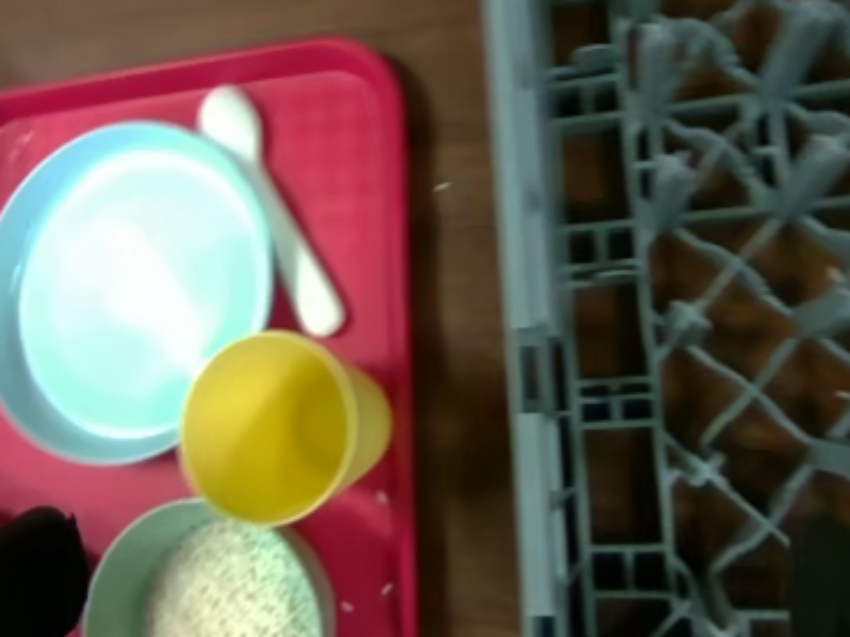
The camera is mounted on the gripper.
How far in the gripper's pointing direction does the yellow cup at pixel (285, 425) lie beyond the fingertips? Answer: 22.9 centimetres
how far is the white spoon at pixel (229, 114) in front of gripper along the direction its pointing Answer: 33.6 centimetres
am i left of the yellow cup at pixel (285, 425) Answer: no
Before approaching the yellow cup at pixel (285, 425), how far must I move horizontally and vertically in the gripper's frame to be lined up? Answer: left 7.1 centimetres; down 14.8 centimetres
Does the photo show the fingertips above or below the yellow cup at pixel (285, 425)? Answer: below
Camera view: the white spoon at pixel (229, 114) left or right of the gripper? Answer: left
